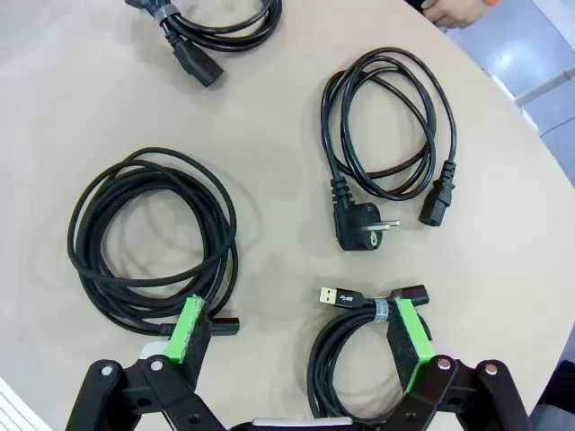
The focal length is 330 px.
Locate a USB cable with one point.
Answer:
[360,358]

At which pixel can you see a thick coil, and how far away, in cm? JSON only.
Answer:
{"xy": [152, 238], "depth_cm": 23.8}

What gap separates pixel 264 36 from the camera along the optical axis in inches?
10.47

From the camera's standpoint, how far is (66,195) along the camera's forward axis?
22.8cm

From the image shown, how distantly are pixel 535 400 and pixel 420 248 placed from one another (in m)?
0.293

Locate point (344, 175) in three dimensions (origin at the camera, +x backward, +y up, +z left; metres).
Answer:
(-0.274, 0.041, -0.047)

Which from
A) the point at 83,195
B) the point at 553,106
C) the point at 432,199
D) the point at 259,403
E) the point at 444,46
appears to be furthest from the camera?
the point at 553,106

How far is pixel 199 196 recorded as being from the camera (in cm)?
23.8

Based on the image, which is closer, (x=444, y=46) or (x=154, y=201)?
(x=154, y=201)

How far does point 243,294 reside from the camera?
0.246 meters

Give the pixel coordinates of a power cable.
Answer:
(391,143)

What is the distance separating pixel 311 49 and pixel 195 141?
0.467ft

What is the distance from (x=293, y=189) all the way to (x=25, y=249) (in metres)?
0.241

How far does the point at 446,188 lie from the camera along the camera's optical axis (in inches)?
10.45

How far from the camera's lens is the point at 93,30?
24.6cm

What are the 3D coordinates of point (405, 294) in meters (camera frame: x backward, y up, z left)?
(-0.257, -0.059, -0.097)

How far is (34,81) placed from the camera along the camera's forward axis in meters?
0.230

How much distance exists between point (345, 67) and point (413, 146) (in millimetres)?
100

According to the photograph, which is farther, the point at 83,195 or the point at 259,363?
the point at 259,363

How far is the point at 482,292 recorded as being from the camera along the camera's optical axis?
287mm
